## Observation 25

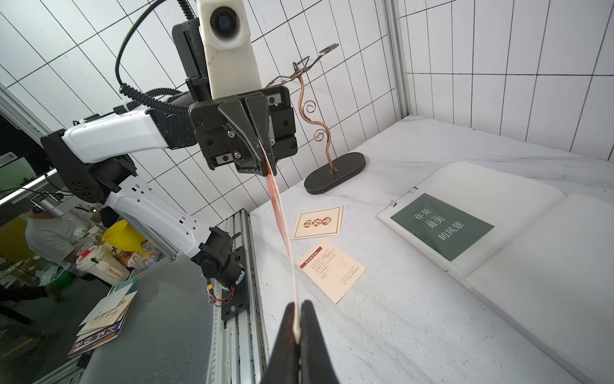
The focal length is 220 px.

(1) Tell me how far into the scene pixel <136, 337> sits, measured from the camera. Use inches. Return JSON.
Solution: {"estimate_in": 22.3}
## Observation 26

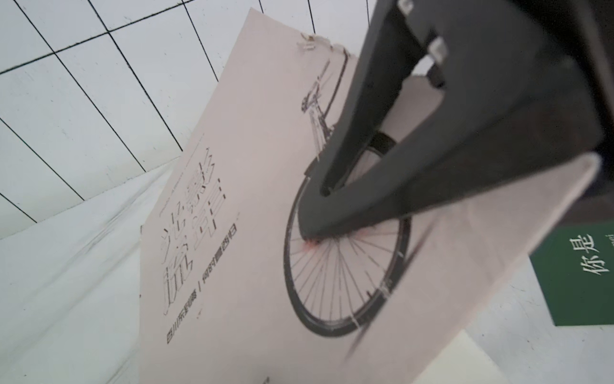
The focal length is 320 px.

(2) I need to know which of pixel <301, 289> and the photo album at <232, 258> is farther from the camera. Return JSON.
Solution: {"estimate": "photo album at <232, 258>"}
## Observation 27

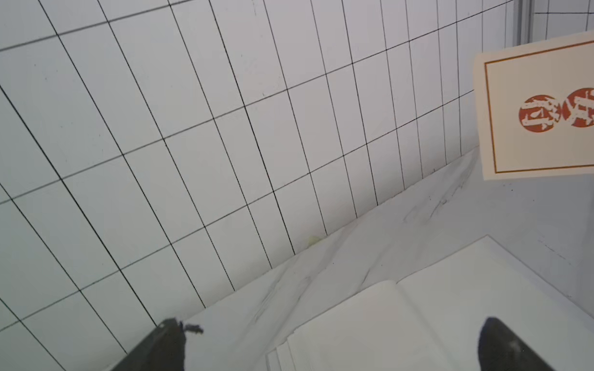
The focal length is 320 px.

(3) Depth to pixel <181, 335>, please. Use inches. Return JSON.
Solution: {"estimate_in": 4.0}
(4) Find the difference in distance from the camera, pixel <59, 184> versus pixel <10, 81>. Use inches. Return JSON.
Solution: {"estimate_in": 2.7}
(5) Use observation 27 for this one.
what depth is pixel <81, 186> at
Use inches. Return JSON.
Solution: {"estimate_in": 19.3}
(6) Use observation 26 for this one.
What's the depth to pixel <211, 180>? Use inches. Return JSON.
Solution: {"estimate_in": 7.6}
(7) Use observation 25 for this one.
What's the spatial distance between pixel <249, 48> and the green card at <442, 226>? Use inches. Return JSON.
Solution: {"estimate_in": 17.2}
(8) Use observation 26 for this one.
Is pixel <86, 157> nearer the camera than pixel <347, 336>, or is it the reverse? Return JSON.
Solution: {"estimate": "pixel <347, 336>"}
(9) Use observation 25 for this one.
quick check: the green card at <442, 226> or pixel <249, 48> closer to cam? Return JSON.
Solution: {"estimate": "pixel <249, 48>"}
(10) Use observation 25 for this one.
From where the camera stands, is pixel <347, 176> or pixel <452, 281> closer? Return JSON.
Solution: {"estimate": "pixel <452, 281>"}
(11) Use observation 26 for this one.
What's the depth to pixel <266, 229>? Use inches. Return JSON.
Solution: {"estimate_in": 5.1}
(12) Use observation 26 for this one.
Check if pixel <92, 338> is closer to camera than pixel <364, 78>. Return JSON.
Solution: {"estimate": false}
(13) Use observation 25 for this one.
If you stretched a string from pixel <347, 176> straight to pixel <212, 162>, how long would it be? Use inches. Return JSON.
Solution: {"estimate_in": 20.7}
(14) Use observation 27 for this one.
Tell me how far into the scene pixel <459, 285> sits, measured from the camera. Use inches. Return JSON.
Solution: {"estimate_in": 19.4}
